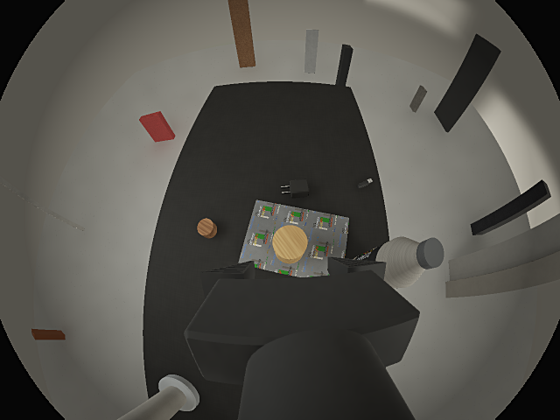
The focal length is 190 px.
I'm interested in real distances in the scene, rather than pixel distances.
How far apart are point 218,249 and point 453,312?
6.240 feet

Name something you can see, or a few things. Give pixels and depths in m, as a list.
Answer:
- book (314, 225): 0.334 m
- plug (364, 184): 0.368 m
- bottle (406, 259): 0.160 m
- cylinder (290, 243): 0.263 m

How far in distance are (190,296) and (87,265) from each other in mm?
2127

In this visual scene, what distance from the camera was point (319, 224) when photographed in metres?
0.334

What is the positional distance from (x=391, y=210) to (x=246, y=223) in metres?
1.364

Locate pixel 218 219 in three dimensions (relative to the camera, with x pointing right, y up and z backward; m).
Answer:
(-0.123, -0.018, -0.359)

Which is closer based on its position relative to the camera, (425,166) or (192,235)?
(192,235)

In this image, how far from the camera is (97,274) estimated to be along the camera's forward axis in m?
1.147

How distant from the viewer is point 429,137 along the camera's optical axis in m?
1.660

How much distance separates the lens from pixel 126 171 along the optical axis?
1.594 metres

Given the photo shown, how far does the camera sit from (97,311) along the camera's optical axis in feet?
3.269

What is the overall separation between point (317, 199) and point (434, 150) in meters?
2.225

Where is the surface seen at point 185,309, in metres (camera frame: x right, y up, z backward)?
(-0.179, -0.189, -0.290)

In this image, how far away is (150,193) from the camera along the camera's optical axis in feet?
4.785

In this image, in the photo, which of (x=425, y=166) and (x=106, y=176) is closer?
(x=425, y=166)

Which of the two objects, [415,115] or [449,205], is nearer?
[449,205]

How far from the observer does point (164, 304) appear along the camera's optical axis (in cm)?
29.1

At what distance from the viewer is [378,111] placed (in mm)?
1804
